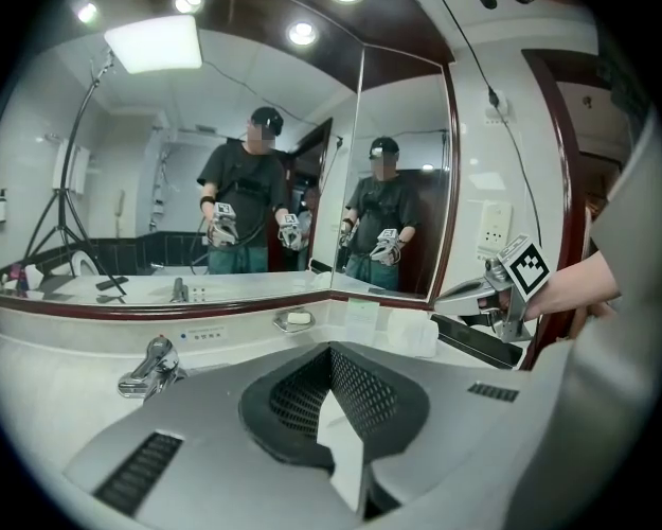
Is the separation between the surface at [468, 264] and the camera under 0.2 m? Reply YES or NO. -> NO
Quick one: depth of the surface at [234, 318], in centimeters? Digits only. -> 34.0
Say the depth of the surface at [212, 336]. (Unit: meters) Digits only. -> 0.313
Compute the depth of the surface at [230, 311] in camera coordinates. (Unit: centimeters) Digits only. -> 32.9
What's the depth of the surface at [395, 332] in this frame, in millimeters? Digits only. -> 448
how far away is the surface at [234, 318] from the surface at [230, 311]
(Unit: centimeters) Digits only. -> 2.4
